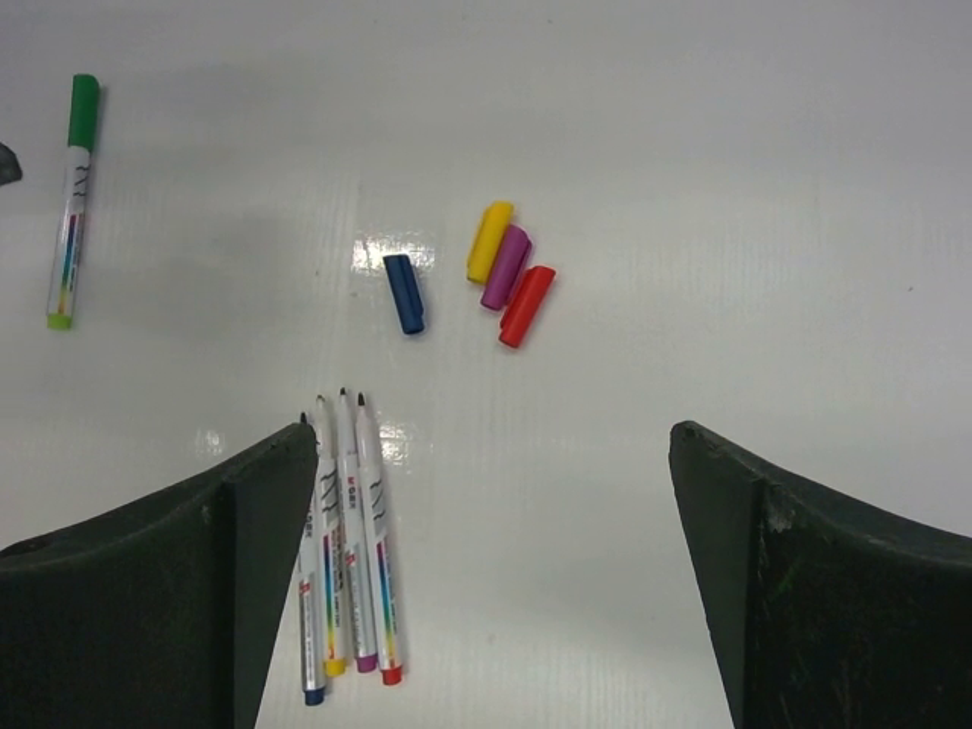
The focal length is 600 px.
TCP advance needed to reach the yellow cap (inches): 6.0
